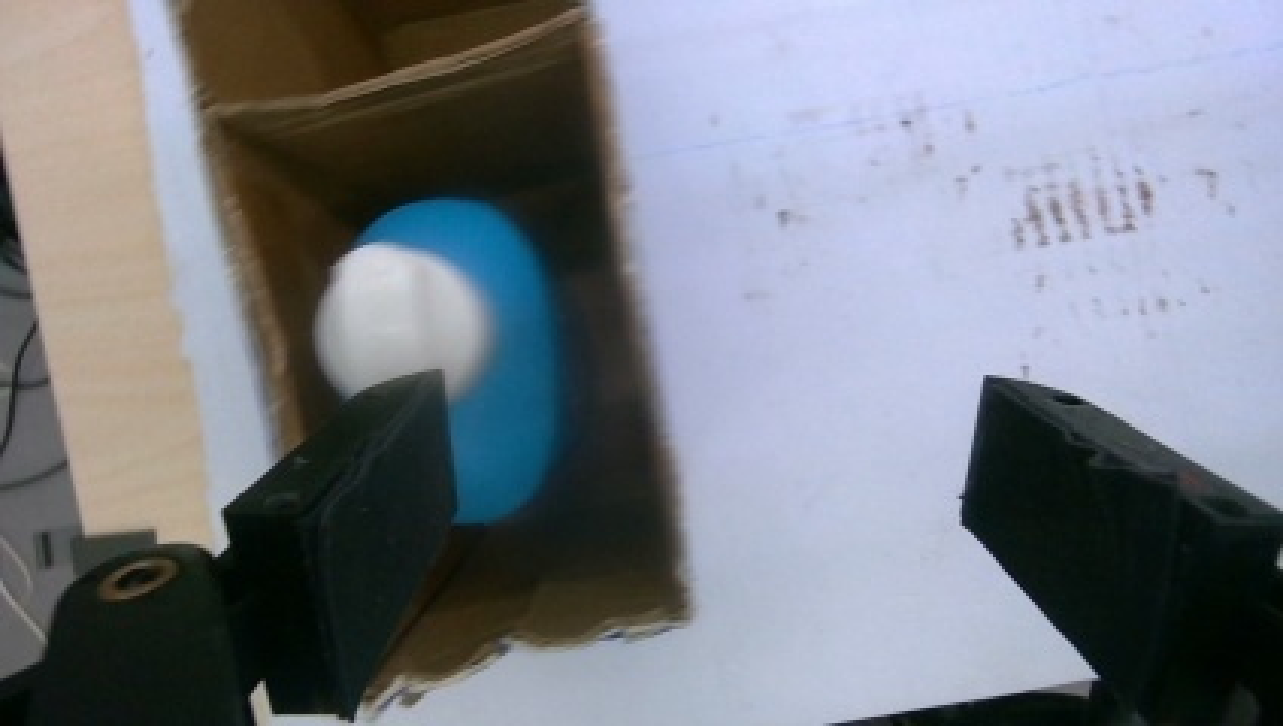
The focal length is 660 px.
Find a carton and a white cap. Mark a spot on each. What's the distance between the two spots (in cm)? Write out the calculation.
Carton: pixel (388, 101), depth ≈ 16.7 cm
White cap: pixel (403, 319), depth ≈ 12.5 cm
Offset across the image ≈ 6.2 cm
Depth offset = 16.7 − 12.5 = 4.2 cm
Distance = √(offset across the image² + depth offset²) = √(6.2² + 4.2²) = 7.5 cm
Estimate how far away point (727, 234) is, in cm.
32.5
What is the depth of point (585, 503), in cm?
32.9
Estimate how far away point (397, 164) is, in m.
0.22
